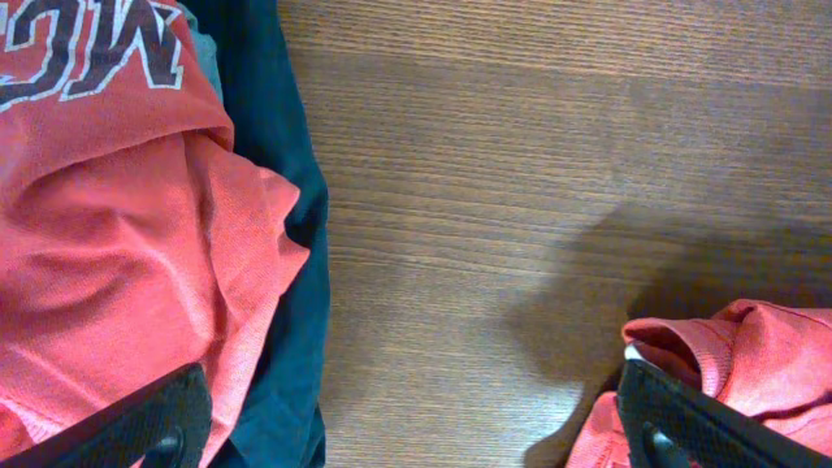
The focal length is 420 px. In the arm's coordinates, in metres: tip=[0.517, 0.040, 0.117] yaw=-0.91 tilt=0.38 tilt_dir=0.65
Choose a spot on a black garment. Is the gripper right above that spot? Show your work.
Black garment: at (276, 440)
Going straight down, the gripper lands at: (413, 283)
Gap right in the picture ≈ -0.051 m
Gap up in the picture ≈ -0.050 m
Picture right, in the arm's axes = (cos(yaw), sin(yaw)) = (cos(-0.91), sin(-0.91)) = (0.614, -0.790)
Picture up, in the arm's axes = (-sin(yaw), cos(yaw)) = (0.790, 0.614)
Move = gap right × picture right + gap up × picture up = -0.051 × (0.614, -0.790) + (-0.050) × (0.790, 0.614) = (-0.071, 0.010) m
Target = tip + move = (0.517, 0.040) + (-0.071, 0.010) = (0.446, 0.050) m
Distance to move = √((-0.071)² + 0.010²) = 0.072 m
Lined up (within 0.02 m)? 0.072 ≥ 0.02, so no
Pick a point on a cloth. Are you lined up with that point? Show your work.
Cloth: at (749, 355)
Going straight down, the gripper lands at: (413, 283)
Gap right in the picture ≈ 0.134 m
Gap up in the picture ≈ -0.018 m
Picture right, in the arm's axes = (cos(yaw), sin(yaw)) = (cos(-0.91), sin(-0.91)) = (0.614, -0.790)
Picture up, in the arm's axes = (-sin(yaw), cos(yaw)) = (0.790, 0.614)
Move = gap right × picture right + gap up × picture up = 0.134 × (0.614, -0.790) + (-0.018) × (0.790, 0.614) = (0.068, -0.117) m
Target = tip + move = (0.517, 0.040) + (0.068, -0.117) = (0.585, -0.077) m
Distance to move = √(0.068² + (-0.117)²) = 0.135 m
Lined up (within 0.02 m)? 0.135 ≥ 0.02, so no
